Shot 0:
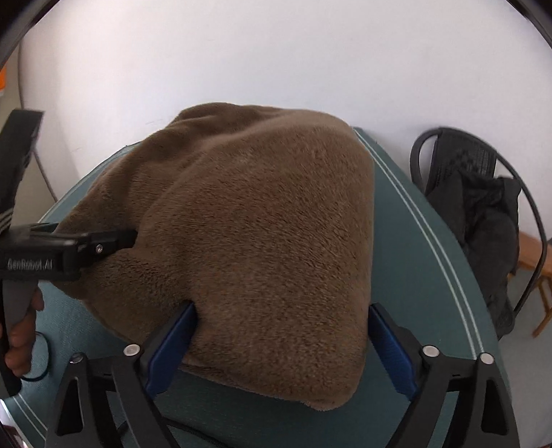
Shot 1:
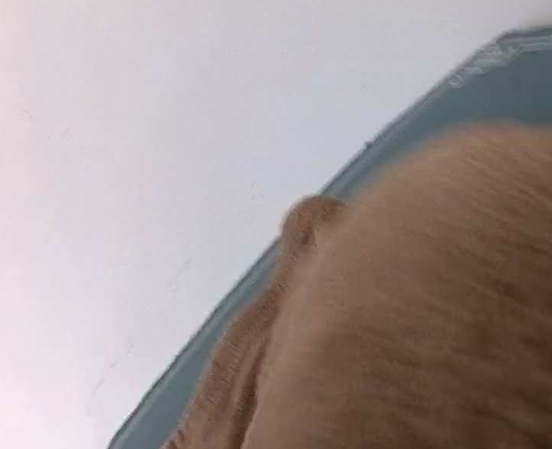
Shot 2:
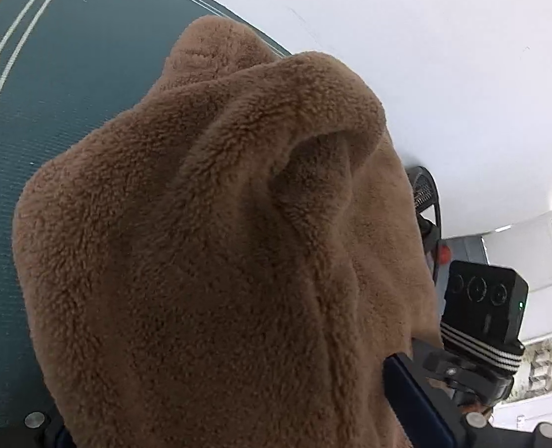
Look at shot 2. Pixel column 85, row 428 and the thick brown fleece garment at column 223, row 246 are 6 centimeters apart.
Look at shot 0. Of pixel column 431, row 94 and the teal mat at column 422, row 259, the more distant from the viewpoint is pixel column 431, row 94.
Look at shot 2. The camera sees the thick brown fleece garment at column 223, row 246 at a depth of 7 centimeters.
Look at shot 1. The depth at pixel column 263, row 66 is 47 centimeters.
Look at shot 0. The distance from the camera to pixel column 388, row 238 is 22 centimeters.
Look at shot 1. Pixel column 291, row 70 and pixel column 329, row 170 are 12 centimeters apart.
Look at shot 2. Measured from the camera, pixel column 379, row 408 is 9 centimeters away.
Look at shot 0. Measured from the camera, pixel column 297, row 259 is 9 centimeters away.
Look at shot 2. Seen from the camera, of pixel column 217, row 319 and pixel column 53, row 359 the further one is pixel column 217, row 319.
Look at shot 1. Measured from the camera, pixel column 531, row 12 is 49 centimeters away.
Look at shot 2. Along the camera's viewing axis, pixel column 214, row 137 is 7 centimeters out.
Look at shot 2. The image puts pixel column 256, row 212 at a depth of 8 centimeters.
